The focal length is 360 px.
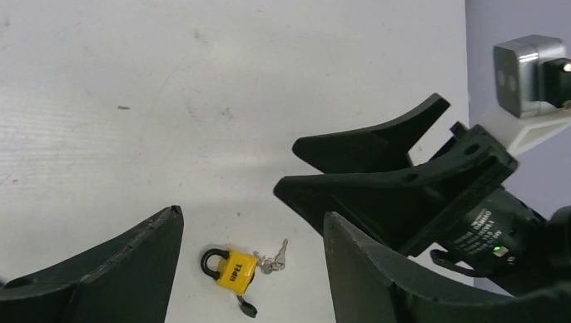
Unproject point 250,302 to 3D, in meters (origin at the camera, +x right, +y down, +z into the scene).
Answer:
(-0.046, 0.183, 0.459)

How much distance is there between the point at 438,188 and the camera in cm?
19.7

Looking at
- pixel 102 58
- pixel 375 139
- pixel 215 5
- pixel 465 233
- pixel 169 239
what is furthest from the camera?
pixel 215 5

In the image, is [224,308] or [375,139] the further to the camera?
[224,308]

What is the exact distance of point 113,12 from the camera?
38.0 cm

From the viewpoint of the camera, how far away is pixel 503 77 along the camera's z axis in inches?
8.78

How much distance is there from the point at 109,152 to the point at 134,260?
0.31 meters

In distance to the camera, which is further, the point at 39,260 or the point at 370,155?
the point at 39,260

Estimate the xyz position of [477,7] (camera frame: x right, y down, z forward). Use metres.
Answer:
(0.430, -0.346, 0.844)

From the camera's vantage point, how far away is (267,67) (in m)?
0.50

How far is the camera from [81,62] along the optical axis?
1.174 ft

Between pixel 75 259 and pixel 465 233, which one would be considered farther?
pixel 465 233

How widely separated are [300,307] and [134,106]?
0.35 m

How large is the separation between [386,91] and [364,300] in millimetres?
597

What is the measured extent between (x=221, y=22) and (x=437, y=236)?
0.37 metres

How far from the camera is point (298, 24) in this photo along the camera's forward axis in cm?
53.2

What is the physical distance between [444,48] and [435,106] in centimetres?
56.1

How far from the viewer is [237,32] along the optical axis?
1.542ft

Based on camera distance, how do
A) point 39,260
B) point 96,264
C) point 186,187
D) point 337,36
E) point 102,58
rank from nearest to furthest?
1. point 96,264
2. point 39,260
3. point 102,58
4. point 186,187
5. point 337,36

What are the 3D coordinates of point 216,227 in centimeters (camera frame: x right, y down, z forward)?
(-8.5, 8.1, 43.7)

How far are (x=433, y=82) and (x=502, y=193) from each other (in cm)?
54.6

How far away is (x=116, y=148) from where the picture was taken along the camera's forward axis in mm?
373

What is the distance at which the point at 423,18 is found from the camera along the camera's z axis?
71.9 centimetres
